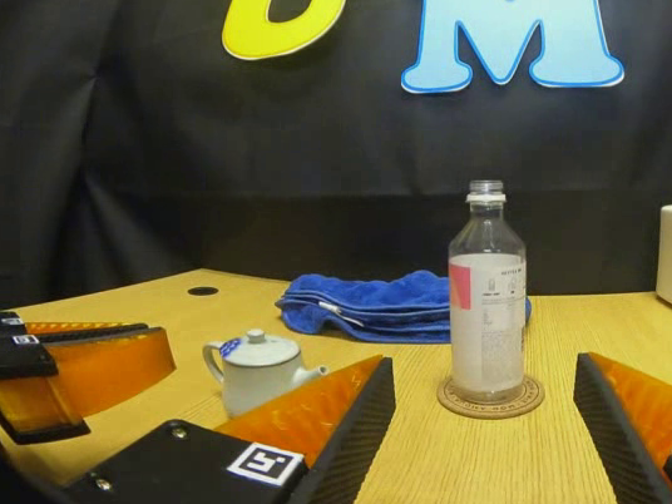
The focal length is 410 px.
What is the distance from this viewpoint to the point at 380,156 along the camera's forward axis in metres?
0.623

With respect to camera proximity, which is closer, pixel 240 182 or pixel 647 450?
pixel 647 450

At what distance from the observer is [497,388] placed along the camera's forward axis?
0.281 metres

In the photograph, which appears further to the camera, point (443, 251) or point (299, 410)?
point (443, 251)

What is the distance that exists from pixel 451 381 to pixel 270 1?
79.9 centimetres

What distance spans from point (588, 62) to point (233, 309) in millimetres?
685

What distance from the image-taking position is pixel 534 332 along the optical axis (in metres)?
0.424

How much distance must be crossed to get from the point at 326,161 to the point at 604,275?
499 millimetres

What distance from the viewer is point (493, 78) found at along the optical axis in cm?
51.8

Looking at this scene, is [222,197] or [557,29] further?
[222,197]

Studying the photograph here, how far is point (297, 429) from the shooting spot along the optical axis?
0.107 metres

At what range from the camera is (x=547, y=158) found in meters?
0.506

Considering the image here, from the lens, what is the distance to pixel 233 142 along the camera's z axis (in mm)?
728

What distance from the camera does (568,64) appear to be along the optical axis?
461mm

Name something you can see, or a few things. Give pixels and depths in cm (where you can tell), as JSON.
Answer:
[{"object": "round coaster", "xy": [492, 410], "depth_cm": 27.0}, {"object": "water bottle", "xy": [487, 300]}, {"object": "folded blue towel", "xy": [362, 302], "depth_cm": 51.4}, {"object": "white teapot", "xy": [256, 369], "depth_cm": 24.8}]

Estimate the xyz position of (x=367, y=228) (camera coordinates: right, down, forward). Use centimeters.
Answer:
(5.2, -4.3, 65.7)

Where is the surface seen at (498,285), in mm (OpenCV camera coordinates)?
(109, 28, 258)

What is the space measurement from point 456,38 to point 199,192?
1.904ft
